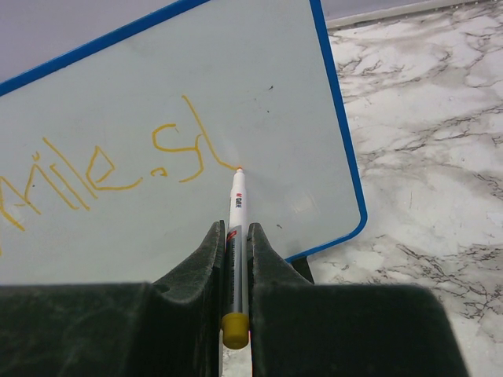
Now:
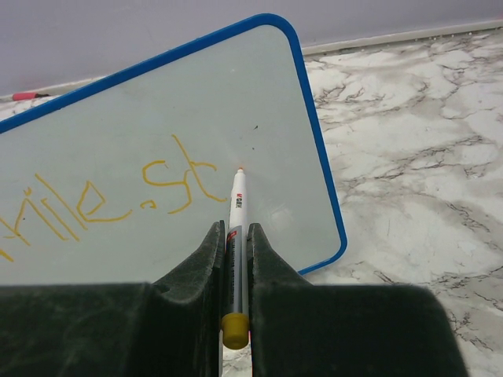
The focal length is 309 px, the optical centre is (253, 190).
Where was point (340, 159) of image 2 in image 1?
[358, 132]
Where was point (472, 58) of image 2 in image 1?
[499, 24]
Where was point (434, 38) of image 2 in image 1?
[456, 6]
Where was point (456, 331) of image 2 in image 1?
[486, 304]
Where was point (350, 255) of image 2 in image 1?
[370, 229]
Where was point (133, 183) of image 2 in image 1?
[143, 146]
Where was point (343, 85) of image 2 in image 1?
[359, 58]
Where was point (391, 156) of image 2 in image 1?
[412, 128]
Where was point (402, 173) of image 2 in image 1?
[424, 144]
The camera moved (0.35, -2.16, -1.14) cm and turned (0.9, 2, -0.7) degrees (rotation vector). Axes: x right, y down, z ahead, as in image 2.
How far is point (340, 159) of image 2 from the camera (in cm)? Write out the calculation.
Same point in image 1: (358, 132)
Lens distortion: small
Without the rotation = (358, 132) rotated by (-0.9, -2, 0.7) degrees = (346, 139)
Shift in y = 139 - 159 = -20 px
Pixels from centre = 139 - 190 = -51 px
Depth = (focal length · move down - pixels from centre · move ahead) / shift = (309 · (-2.16) - (-51) · (-1.14)) / (-20) = (-667.44 - 58.14) / (-20) = -725.58 / (-20) = 36.3 cm
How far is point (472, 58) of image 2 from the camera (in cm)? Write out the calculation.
Same point in image 1: (499, 24)
Lens distortion: small
Without the rotation = (499, 24) rotated by (-0.9, -2, 0.7) degrees = (482, 37)
Shift in y = 37 - 58 = -21 px
Pixels from centre = 37 - 190 = -153 px
Depth = (focal length · move down - pixels from centre · move ahead) / shift = (309 · (-2.16) - (-153) · (-1.14)) / (-21) = (-667.44 - 174.42) / (-21) = -841.86 / (-21) = 40.1 cm
